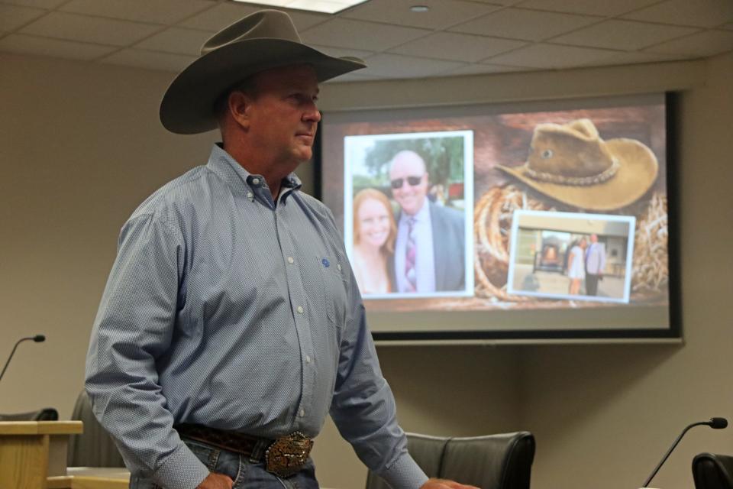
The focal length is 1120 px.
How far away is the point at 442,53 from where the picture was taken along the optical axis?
21.1ft

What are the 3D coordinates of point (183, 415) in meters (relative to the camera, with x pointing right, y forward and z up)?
(-0.28, 1.72, -0.26)

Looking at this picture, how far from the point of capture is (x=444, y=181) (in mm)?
6879

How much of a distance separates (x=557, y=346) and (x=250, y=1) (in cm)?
317

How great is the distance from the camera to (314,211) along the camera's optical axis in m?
2.06

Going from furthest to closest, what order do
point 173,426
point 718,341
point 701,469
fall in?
point 718,341
point 701,469
point 173,426

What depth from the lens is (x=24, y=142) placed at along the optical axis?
252 inches

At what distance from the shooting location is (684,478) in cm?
638

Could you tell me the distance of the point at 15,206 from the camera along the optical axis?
639 cm

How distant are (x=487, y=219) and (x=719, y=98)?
152 centimetres

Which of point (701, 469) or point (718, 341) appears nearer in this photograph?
point (701, 469)

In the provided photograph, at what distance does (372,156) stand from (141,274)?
211 inches

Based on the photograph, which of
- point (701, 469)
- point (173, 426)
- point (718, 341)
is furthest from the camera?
point (718, 341)

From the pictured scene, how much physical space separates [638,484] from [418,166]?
2369 mm

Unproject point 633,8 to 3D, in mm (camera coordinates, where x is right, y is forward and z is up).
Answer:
(1325, 5539, 1174)

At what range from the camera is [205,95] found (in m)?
1.94

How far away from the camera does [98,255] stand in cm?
664

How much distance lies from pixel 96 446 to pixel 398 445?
2.93 metres

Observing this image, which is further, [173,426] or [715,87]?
[715,87]

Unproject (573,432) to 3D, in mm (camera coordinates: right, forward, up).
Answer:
(1309, 7070, -1188)

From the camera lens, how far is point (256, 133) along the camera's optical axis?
1878 millimetres

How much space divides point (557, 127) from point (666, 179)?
71 cm
